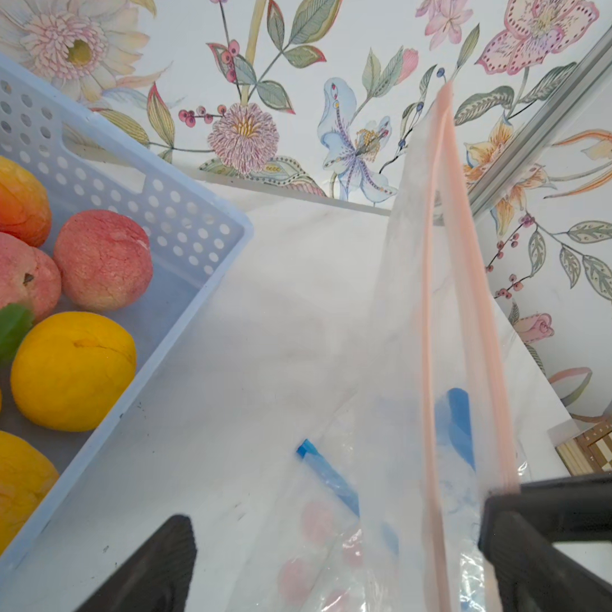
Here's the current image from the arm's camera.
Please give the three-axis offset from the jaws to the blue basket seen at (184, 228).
left: 13.2 cm, then up: 1.2 cm, then forward: 25.0 cm
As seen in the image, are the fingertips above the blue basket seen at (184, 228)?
no
